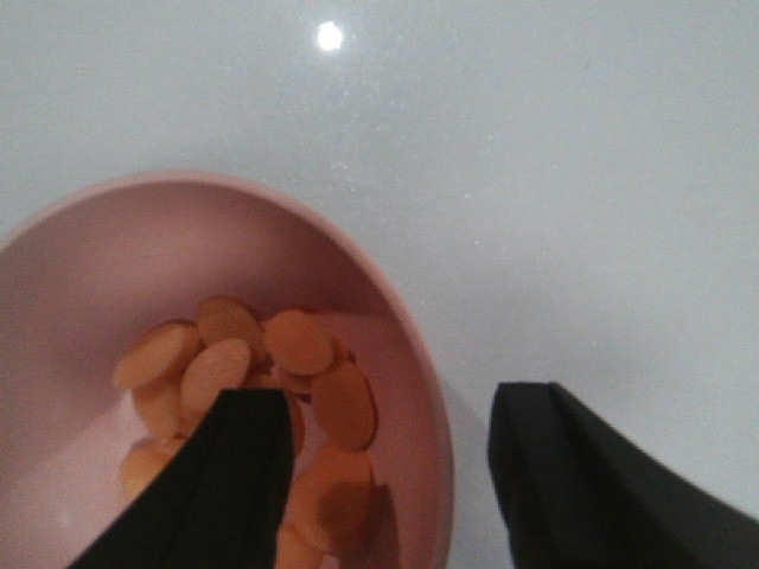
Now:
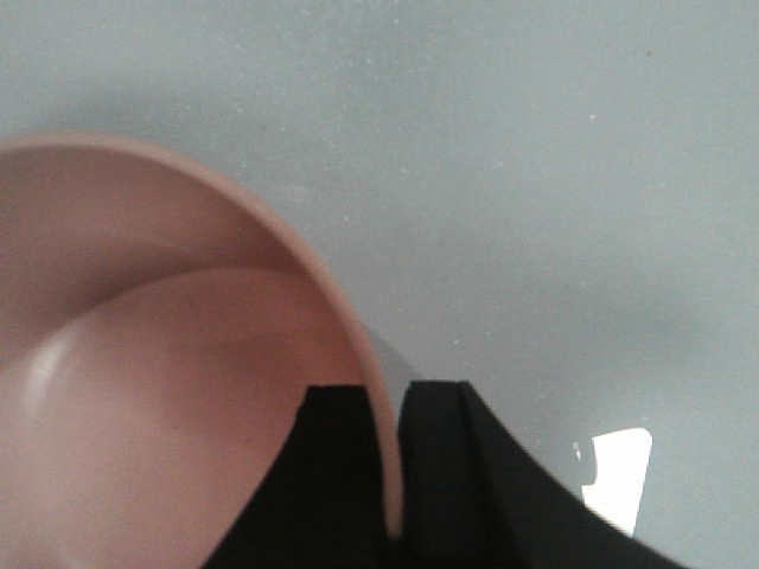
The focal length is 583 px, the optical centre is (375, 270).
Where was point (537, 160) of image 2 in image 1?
[513, 154]
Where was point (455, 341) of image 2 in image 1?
[465, 304]
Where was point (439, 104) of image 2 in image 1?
[431, 121]
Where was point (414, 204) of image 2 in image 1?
[420, 198]
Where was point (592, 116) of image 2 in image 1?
[551, 117]
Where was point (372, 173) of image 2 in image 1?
[384, 178]
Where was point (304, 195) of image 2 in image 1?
[331, 201]
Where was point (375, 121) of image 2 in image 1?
[383, 139]
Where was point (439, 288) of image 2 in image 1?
[447, 262]
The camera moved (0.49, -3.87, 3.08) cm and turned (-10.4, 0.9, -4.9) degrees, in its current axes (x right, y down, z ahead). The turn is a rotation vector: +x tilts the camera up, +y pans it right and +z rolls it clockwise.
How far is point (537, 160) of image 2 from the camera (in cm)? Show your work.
In image 1: (513, 154)
Lens distortion: small
Corrected for the turn = (513, 154) rotated by (10.4, -0.9, 4.9) degrees = (525, 52)
Parallax in y = 52 - 160 = -108 px
Pixels from centre = 52 - 270 = -218 px
Depth = (focal length · move down - pixels from centre · move ahead) / parallax = (583 · (-3.87) - (-218) · 3.08) / (-108) = (-2256.21 - (-671.44)) / (-108) = -1584.77 / (-108) = 14.7 cm
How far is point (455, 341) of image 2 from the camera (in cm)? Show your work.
In image 1: (465, 304)
Lens distortion: small
Corrected for the turn = (465, 304) rotated by (10.4, -0.9, 4.9) degrees = (457, 205)
Parallax in y = 205 - 341 = -136 px
Pixels from centre = 205 - 270 = -65 px
Depth = (focal length · move down - pixels from centre · move ahead) / parallax = (583 · (-3.87) - (-65) · 3.08) / (-136) = (-2256.21 - (-200.2)) / (-136) = -2056.01 / (-136) = 15.1 cm
